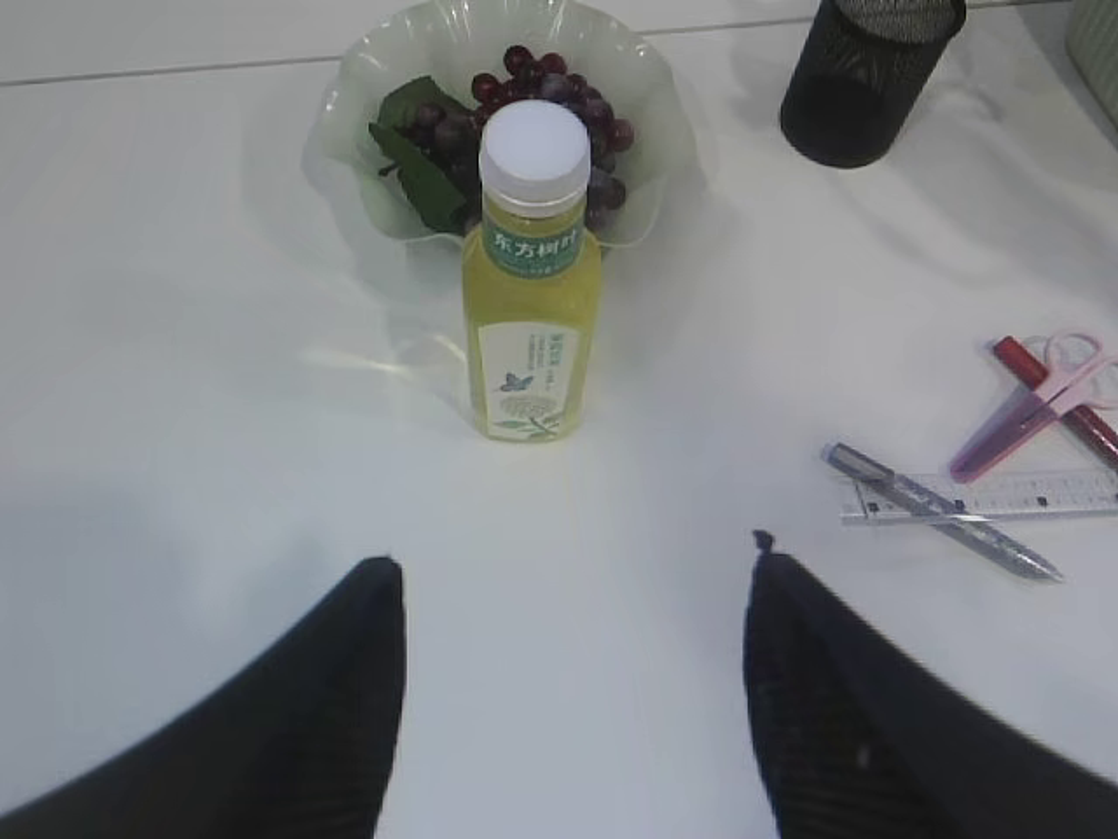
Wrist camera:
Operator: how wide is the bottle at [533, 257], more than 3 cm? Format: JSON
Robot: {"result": true}
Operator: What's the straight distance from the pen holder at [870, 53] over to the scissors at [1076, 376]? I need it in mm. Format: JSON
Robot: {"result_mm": 220}
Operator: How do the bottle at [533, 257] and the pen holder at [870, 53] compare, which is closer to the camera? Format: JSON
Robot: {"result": "bottle"}
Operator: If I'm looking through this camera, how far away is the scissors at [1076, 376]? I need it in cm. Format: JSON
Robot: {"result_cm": 49.3}
